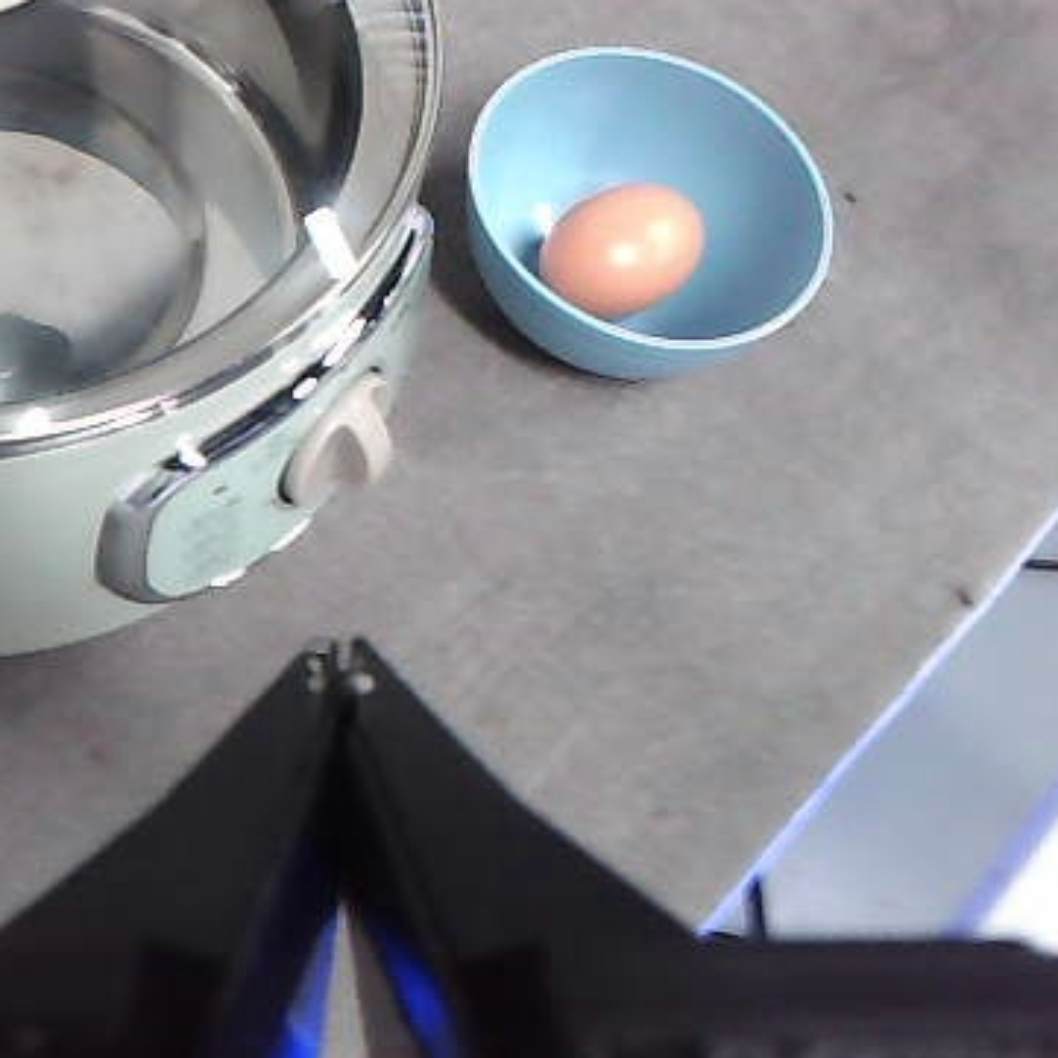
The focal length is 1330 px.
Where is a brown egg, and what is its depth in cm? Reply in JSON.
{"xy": [619, 253], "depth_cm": 42.0}
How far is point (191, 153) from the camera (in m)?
0.410
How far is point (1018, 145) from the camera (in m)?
0.529
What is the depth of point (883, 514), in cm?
44.1
